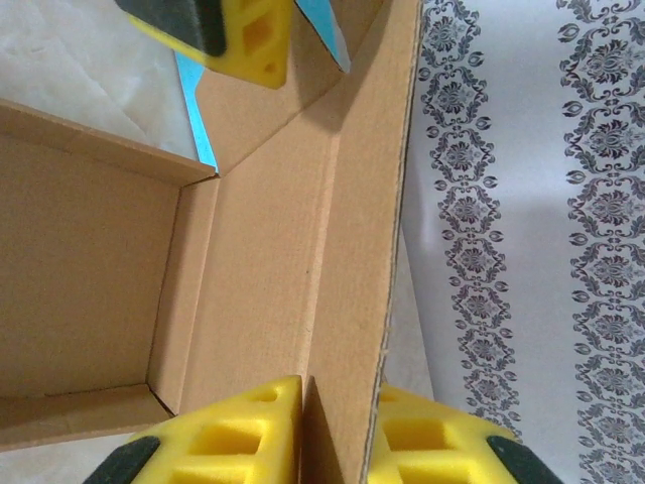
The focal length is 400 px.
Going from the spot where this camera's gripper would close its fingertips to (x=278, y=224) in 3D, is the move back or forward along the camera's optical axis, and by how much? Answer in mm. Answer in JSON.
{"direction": "forward", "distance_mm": 49}

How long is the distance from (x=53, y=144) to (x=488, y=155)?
36.5 cm

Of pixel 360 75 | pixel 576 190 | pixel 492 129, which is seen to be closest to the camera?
pixel 360 75

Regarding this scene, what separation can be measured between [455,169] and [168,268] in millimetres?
311

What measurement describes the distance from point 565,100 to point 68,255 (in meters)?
0.393

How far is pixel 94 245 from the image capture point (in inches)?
9.29

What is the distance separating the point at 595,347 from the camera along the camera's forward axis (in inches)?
15.48

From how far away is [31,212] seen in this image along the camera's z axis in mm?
214

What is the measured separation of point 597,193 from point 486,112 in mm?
123

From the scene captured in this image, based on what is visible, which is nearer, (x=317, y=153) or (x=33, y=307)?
(x=317, y=153)

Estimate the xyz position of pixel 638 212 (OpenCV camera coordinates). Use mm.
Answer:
(265, -29, 329)

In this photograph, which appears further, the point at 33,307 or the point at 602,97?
the point at 602,97

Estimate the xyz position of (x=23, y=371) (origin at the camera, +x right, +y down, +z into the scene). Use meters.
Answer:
(-0.164, 0.069, 0.215)

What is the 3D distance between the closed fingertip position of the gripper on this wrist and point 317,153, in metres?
0.071

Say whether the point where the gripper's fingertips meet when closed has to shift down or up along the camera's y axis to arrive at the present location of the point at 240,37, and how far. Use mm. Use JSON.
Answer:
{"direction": "up", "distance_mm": 81}

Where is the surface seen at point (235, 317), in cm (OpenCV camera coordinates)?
(-3.6, 2.9, 16.5)

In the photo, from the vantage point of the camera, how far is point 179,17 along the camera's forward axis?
0.076 m

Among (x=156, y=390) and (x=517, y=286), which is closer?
(x=156, y=390)

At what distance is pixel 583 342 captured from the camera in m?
0.399

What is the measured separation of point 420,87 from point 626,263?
257 mm

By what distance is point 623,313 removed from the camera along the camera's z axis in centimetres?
36.4

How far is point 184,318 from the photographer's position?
222 mm

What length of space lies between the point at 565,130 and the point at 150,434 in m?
0.391

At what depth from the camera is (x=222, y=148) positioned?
0.690 feet

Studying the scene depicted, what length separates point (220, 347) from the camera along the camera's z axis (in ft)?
0.569

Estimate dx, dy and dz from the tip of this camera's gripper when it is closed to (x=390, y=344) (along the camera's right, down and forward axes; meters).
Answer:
(0.080, 0.082, 0.380)

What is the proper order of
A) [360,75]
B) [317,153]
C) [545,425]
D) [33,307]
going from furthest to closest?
[545,425] > [33,307] > [317,153] > [360,75]
